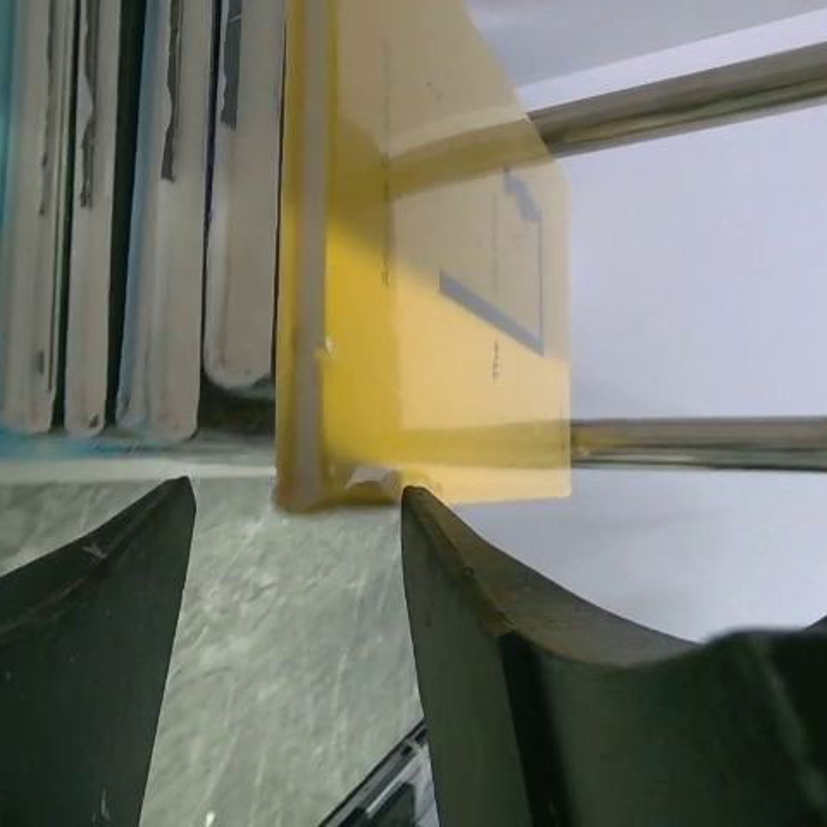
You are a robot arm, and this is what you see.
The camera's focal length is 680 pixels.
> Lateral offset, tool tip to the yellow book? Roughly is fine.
The side offset from the fingertips to the yellow book works out to 3 centimeters to the right.
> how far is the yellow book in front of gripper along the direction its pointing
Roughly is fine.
The remaining forward travel before the fingers are even with the yellow book is 6 centimeters.
